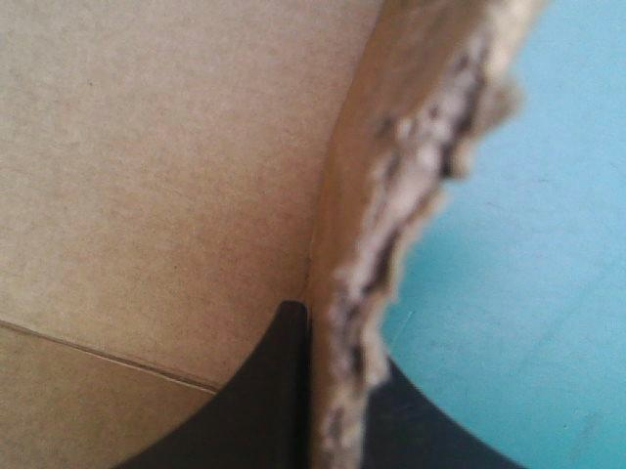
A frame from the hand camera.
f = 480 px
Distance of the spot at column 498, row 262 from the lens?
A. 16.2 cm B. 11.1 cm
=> A
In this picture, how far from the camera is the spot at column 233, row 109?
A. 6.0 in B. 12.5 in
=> A
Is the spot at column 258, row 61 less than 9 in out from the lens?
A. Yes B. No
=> A
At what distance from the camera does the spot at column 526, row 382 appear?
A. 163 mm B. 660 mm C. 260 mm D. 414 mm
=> A
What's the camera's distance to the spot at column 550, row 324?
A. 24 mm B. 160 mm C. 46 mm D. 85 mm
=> B
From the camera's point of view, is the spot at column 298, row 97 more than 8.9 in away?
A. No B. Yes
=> A
